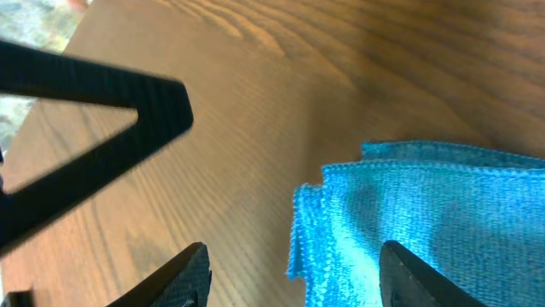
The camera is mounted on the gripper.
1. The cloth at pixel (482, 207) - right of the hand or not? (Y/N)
Y.
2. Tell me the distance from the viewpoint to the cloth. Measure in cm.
It's about 12.9 cm away.
